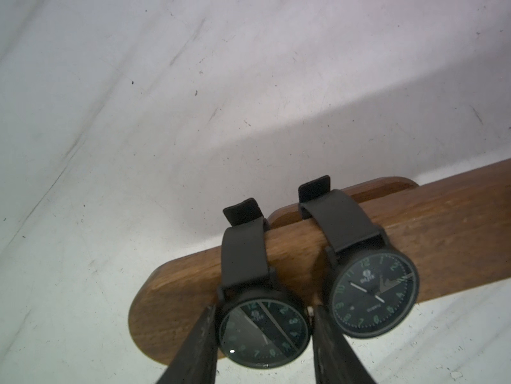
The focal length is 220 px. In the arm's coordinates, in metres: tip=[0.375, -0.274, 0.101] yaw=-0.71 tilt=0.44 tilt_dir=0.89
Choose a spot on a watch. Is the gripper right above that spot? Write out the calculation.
Watch: at (251, 286)
Where the gripper would land: (261, 314)
Gap right in the image ≈ -0.004 m
Gap up in the image ≈ 0.017 m
Image right, in the arm's axes = (cos(yaw), sin(yaw)) = (cos(-0.71), sin(-0.71)) = (0.758, -0.652)
Image up, in the arm's axes = (-sin(yaw), cos(yaw)) = (0.652, 0.758)
Move = gap right * image right + gap up * image up = -0.004 * (0.758, -0.652) + 0.017 * (0.652, 0.758) = (0.008, 0.015) m
Goal = tip + move = (0.375, -0.274) + (0.008, 0.015) = (0.383, -0.259) m
Distance to move = sqrt(0.008^2 + 0.015^2) = 0.017 m
Lined up (within 0.02 m)? 0.017 < 0.02, so yes
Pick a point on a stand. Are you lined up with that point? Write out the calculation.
Stand: at (441, 232)
Where the gripper would land: (261, 314)
Gap right in the image ≈ 0.074 m
Gap up in the image ≈ 0.035 m
Image right, in the arm's axes = (cos(yaw), sin(yaw)) = (cos(-0.71), sin(-0.71)) = (0.758, -0.652)
Image up, in the arm's axes = (-sin(yaw), cos(yaw)) = (0.652, 0.758)
Move = gap right * image right + gap up * image up = 0.074 * (0.758, -0.652) + 0.035 * (0.652, 0.758) = (0.079, -0.022) m
Goal = tip + move = (0.375, -0.274) + (0.079, -0.022) = (0.454, -0.296) m
Distance to move = sqrt(0.079^2 + (-0.022)^2) = 0.082 m
Lined up (within 0.02 m)? 0.082 >= 0.02, so no
